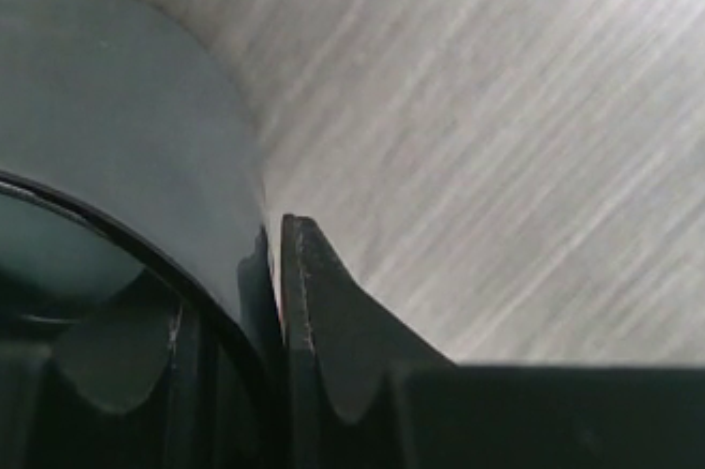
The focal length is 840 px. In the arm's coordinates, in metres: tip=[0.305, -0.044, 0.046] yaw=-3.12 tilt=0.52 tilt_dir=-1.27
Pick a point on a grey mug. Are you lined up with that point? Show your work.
Grey mug: pixel (52, 103)
Spot straight below the gripper: (282, 156)
Error right in the picture ≈ -0.020 m
Error up in the picture ≈ 0.035 m
Picture right, in the arm's axes = (cos(yaw), sin(yaw)) = (cos(-3.12), sin(-3.12)) = (-1.000, -0.022)
Picture up, in the arm's axes = (-sin(yaw), cos(yaw)) = (0.022, -1.000)
Move = error right × picture right + error up × picture up = -0.020 × (-1.000, -0.022) + 0.035 × (0.022, -1.000) = (0.021, -0.035) m
New position = tip + move = (0.305, -0.044) + (0.021, -0.035) = (0.326, -0.079) m
Length of the move = √(0.021² + (-0.035)²) = 0.041 m
Lined up (within 0.02 m)? 0.041 ≥ 0.02, so no
